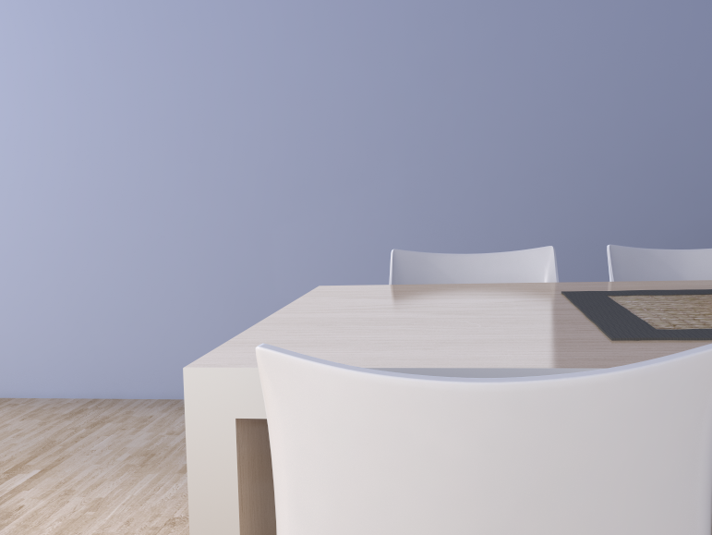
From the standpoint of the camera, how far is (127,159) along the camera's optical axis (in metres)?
3.88

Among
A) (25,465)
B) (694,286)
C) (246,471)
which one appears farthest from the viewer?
(25,465)

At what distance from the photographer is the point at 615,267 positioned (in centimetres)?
218

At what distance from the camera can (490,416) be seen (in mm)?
724

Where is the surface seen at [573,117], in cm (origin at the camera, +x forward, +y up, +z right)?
(359, 66, 95)

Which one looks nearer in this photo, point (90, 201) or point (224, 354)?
point (224, 354)

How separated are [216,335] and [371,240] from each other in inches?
34.3

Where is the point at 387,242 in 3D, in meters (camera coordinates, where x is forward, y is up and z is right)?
(3.75, 0.11, 0.14)

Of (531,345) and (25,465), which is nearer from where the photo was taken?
(531,345)

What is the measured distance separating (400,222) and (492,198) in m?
0.43

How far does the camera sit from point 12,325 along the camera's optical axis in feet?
13.2

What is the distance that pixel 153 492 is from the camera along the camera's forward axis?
2.68 m

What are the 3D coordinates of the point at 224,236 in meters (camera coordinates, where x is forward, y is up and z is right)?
(3.85, 0.15, -0.62)

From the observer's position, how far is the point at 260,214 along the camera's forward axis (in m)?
3.81

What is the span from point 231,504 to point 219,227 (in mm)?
2849

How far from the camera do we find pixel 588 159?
3.60m

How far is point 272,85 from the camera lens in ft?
12.3

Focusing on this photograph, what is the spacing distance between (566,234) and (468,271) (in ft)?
4.89

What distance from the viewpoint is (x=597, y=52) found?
3553 mm

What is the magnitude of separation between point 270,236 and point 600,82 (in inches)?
64.0

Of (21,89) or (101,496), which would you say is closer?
(101,496)

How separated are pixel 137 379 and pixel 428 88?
6.42ft

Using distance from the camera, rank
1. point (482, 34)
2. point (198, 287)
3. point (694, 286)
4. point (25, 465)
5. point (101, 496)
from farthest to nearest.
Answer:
point (198, 287) > point (482, 34) > point (25, 465) > point (101, 496) > point (694, 286)
